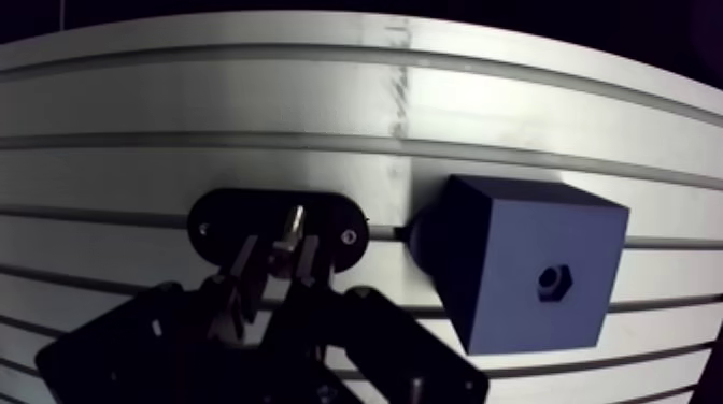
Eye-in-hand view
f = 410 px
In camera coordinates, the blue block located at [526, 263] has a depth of 168 millimeters.
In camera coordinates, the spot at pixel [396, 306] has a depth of 124 millimeters.
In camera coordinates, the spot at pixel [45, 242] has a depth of 234 millimeters.
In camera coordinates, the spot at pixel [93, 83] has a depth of 210 millimeters.
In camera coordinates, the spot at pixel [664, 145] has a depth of 225 millimeters.
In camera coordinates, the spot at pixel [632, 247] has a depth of 246 millimeters.
